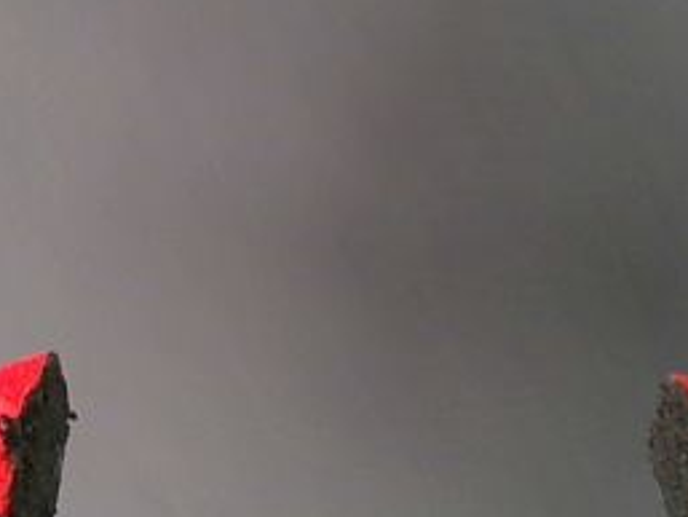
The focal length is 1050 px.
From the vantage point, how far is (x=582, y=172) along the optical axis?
0.206m

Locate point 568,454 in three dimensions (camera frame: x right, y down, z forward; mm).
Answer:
(45, 39, 220)

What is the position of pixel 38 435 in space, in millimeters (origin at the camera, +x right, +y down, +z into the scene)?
(-25, 15, 87)

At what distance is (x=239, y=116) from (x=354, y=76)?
0.025 m

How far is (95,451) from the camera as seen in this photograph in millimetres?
230

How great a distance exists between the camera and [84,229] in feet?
0.715

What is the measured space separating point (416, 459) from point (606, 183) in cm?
6.9

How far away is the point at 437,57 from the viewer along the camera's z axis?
0.204 m

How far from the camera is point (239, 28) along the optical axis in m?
0.205

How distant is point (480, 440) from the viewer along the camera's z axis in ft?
0.726

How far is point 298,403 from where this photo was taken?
22.3 centimetres

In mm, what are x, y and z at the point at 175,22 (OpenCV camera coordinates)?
(-34, -48, 206)

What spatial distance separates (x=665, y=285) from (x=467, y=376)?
0.043 metres

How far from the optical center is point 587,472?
22.1 centimetres

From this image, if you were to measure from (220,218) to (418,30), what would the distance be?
5.6 centimetres

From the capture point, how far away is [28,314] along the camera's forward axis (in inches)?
8.78

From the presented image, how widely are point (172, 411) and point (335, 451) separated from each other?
36 millimetres

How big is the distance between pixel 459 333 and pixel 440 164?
1.37 inches
